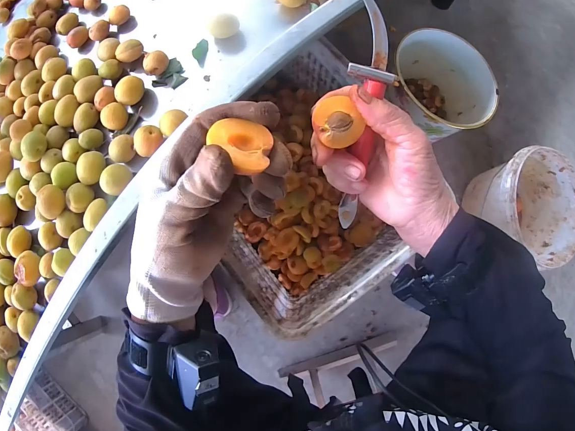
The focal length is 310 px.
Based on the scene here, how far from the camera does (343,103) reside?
208 millimetres

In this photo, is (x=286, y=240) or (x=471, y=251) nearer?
(x=471, y=251)

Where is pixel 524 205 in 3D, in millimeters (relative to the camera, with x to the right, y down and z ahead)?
(640, -42, 668)

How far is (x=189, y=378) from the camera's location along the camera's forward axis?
0.200 meters

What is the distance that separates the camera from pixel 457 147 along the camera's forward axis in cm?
70.3

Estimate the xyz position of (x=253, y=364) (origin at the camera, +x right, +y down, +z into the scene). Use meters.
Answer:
(-0.083, 0.360, 0.691)

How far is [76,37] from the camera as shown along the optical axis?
1.127 feet

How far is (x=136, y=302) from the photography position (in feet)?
0.694

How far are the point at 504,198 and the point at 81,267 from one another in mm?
680

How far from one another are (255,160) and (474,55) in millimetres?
585

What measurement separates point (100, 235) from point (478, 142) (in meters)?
0.854

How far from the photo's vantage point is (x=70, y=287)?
0.937 ft

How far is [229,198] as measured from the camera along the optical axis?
22.8 cm

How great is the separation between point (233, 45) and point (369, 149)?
9.51 inches

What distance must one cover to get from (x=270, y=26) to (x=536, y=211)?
0.772m

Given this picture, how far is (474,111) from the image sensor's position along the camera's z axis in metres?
0.566

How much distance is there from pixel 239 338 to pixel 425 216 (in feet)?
1.931

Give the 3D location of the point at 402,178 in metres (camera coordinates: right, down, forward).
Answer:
(0.086, -0.029, 0.223)

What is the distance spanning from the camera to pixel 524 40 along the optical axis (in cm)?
74.2
